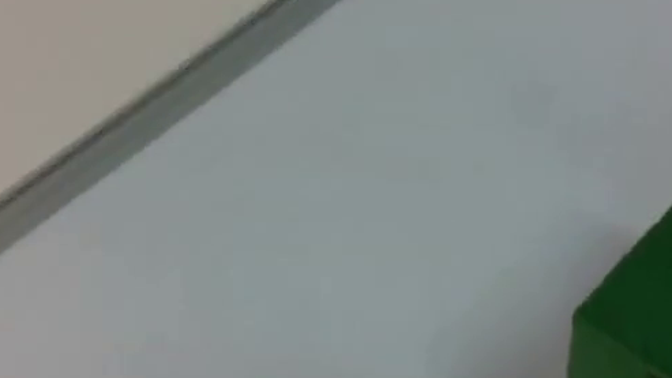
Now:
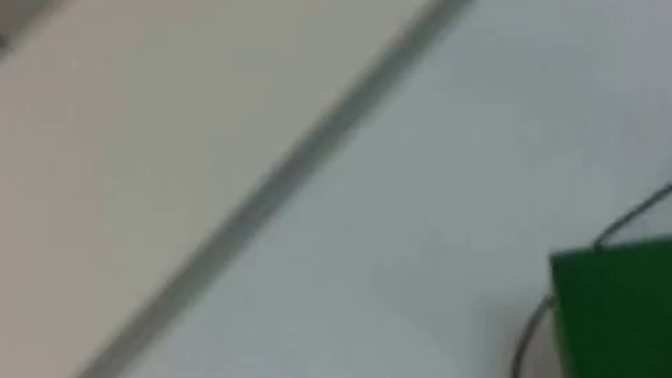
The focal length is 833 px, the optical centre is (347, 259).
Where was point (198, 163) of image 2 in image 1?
out of view
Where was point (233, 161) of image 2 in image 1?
out of view
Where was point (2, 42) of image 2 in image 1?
out of view
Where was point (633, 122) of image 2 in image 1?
out of view
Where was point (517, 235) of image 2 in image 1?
[636, 118]
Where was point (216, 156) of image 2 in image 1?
out of view
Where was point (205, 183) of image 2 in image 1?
[183, 18]
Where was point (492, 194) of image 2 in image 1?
[602, 58]
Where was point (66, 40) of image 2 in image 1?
out of view
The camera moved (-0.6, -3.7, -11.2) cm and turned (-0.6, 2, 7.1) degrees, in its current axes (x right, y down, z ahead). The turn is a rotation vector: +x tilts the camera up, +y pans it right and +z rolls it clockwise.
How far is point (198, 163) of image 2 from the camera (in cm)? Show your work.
Same point in image 1: out of view, so can't triangulate
Estimated depth ~ 37.7 cm
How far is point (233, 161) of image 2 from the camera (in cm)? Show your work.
Same point in image 1: out of view, so can't triangulate
Estimated depth ~ 37.2 cm
